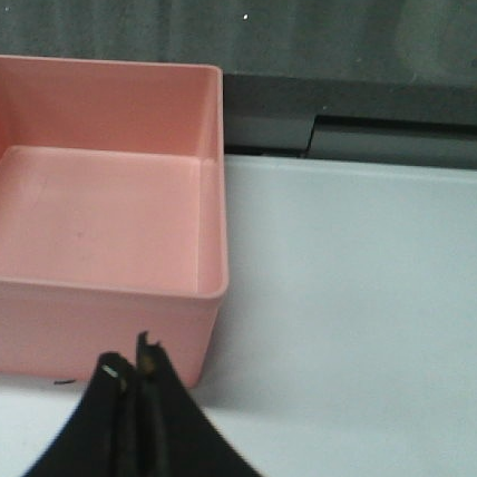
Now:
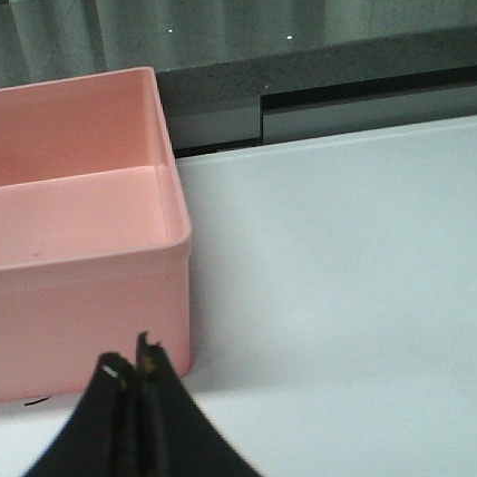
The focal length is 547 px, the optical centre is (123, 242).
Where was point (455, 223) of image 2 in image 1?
[463, 289]
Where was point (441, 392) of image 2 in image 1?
[403, 453]
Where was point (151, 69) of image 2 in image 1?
[219, 70]
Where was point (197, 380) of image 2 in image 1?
[203, 394]
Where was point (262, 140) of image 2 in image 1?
[307, 153]
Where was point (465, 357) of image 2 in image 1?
[432, 425]
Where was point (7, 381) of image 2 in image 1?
[43, 363]
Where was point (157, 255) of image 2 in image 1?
[194, 304]
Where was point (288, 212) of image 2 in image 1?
[315, 241]
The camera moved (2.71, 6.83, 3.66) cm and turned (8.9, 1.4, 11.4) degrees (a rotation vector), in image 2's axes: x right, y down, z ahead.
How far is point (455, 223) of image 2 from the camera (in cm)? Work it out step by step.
Match in image 1: (463, 289)
Lens distortion: small
Corrected for the turn = (463, 289) rotated by (-8.9, -1.4, -11.4) degrees = (461, 307)
Shift in y = 307 - 223 = 84 px
Pixels from centre = 307 - 242 = 65 px
Depth = (focal length · move down - pixels from centre · move ahead) / shift = (547 · 6.83 - 65 · 3.66) / 84 = (3736.01 - 237.9) / 84 = 3498.11 / 84 = 41.6 cm
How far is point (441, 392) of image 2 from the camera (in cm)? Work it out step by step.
Match in image 1: (403, 453)
Lens distortion: small
Corrected for the turn = (403, 453) rotated by (-8.9, -1.4, -11.4) degrees = (451, 490)
Shift in y = 490 - 392 = 98 px
Pixels from centre = 490 - 242 = 248 px
Depth = (focal length · move down - pixels from centre · move ahead) / shift = (547 · 6.83 - 248 · 3.66) / 98 = (3736.01 - 907.68) / 98 = 2828.33 / 98 = 28.9 cm
